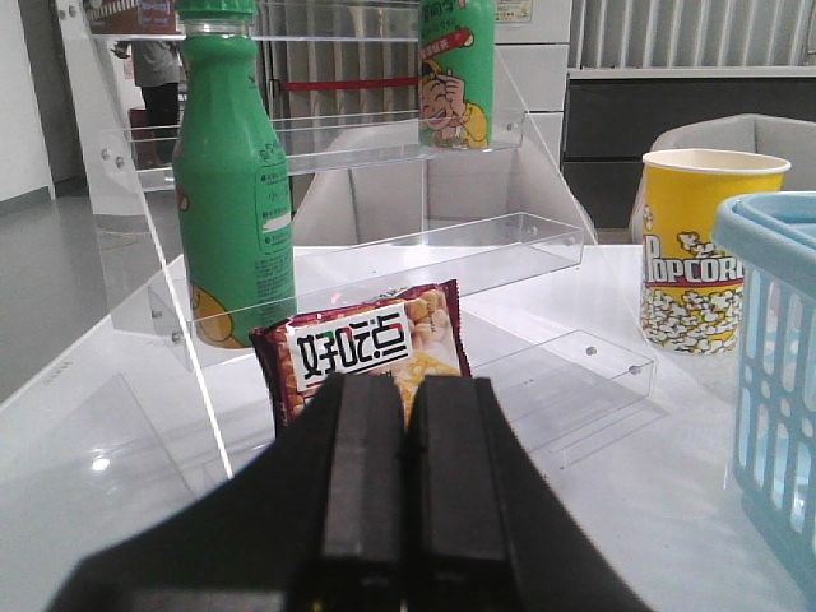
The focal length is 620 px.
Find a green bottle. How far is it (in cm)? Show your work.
Pixel: (231, 168)
Endpoints: (174, 177), (287, 167)
Size in pixels = sqrt((287 - 174)^2 + (177 - 167)^2) = 113 px
True size ≈ 6.4 cm
Depth = focal length * true size / size in pixels = 620 * 6.4 / 113 = 35.1 cm
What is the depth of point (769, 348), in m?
0.345
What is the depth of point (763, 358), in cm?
35.2
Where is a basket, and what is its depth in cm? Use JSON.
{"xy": [766, 228], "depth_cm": 31.4}
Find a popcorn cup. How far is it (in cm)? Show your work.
Pixel: (692, 279)
Endpoints: (713, 352), (716, 151)
Size in pixels = sqrt((716 - 713)^2 + (352 - 151)^2) = 201 px
True size ≈ 19.2 cm
Depth = focal length * true size / size in pixels = 620 * 19.2 / 201 = 59.2 cm
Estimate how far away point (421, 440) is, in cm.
9.2
